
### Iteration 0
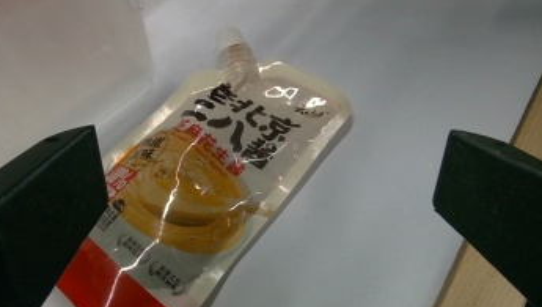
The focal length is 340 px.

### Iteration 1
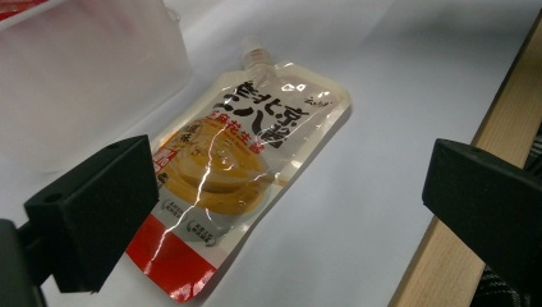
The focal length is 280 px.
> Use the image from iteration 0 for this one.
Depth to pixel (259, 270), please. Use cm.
About 14.9 centimeters
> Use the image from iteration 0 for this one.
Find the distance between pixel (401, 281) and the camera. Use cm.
About 14.6 centimeters
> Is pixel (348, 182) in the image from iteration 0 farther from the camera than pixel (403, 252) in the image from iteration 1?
Yep
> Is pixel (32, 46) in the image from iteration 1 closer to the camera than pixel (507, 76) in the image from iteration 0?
Yep
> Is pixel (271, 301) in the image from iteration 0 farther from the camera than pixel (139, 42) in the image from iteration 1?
Nope
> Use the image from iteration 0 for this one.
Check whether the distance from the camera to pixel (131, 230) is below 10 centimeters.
Nope
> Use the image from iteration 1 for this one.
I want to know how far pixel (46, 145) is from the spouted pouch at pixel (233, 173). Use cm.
About 11.5 centimeters
